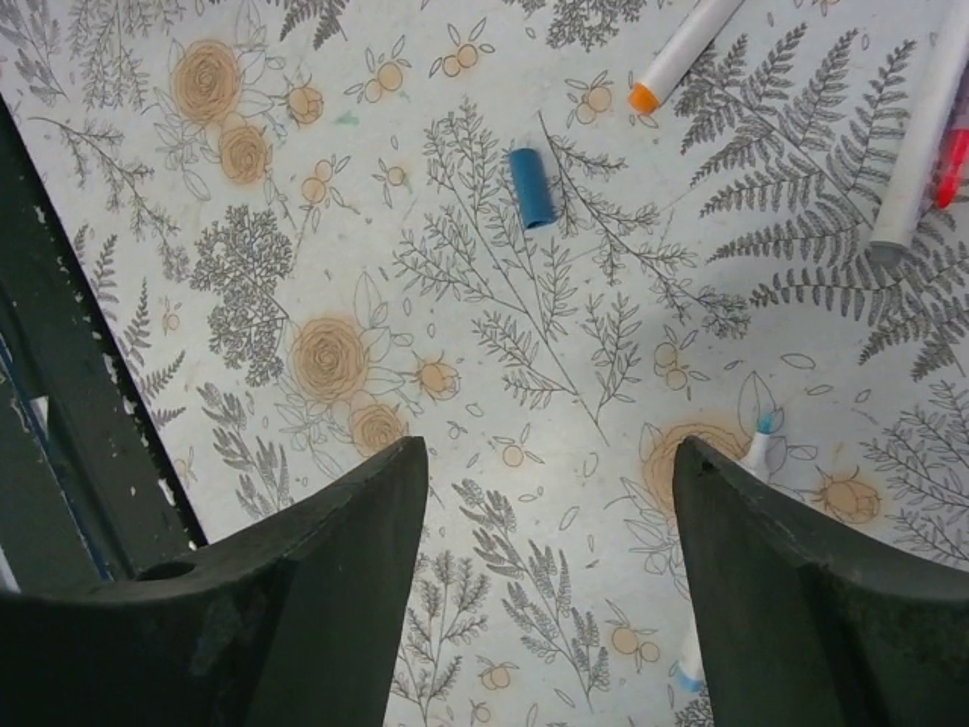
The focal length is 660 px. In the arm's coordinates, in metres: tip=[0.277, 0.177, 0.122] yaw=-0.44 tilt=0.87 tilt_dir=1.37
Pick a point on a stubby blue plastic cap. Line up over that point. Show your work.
Stubby blue plastic cap: pixel (524, 159)
Where the gripper would land: (631, 405)
Gap right in the image ≈ -0.041 m
Gap up in the image ≈ 0.099 m
Image right, in the arm's axes = (cos(yaw), sin(yaw)) = (cos(-0.44), sin(-0.44)) = (0.905, -0.426)
Image up, in the arm's axes = (-sin(yaw), cos(yaw)) = (0.426, 0.905)
Move = gap right * image right + gap up * image up = -0.041 * (0.905, -0.426) + 0.099 * (0.426, 0.905) = (0.005, 0.107) m
New position = tip + move = (0.277, 0.177) + (0.005, 0.107) = (0.282, 0.284) m
Length of the move = sqrt(0.005^2 + 0.107^2) = 0.107 m
Lined up already (within 0.02 m)? 0.107 >= 0.02, so no
